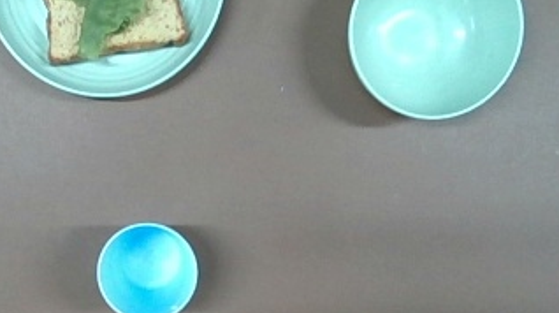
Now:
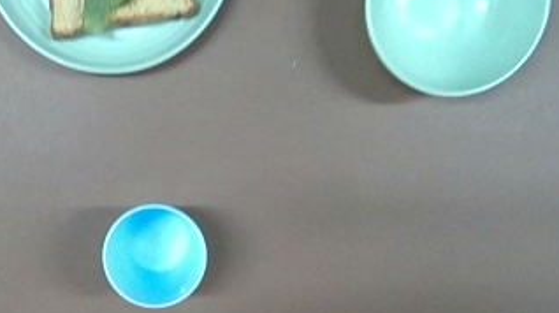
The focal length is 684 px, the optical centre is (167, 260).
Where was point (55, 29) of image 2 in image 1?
[52, 55]
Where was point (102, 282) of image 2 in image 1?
[97, 298]
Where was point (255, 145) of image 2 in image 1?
[245, 166]
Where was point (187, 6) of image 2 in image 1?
[178, 33]
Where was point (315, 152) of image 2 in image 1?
[302, 173]
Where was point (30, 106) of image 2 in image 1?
[28, 128]
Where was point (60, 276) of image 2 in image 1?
[56, 293]
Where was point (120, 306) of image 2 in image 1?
out of view
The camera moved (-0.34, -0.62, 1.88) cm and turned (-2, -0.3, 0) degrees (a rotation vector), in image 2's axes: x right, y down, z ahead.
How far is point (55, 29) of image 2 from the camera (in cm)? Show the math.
In image 1: (52, 55)
Lens distortion: small
With the camera's turn undone = (52, 55) rotated by (2, 0.3, 0) degrees = (54, 29)
Shift in x = 54 − 55 = -1 px, too small to triangulate
Estimated depth ≈ 53.2 cm
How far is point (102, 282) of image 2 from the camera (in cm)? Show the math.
In image 1: (97, 298)
Lens distortion: small
With the camera's turn undone = (97, 298) rotated by (2, 0.3, 0) degrees = (101, 274)
Shift in y = 274 − 282 = -8 px, too small to triangulate
Estimated depth ≈ 59.1 cm
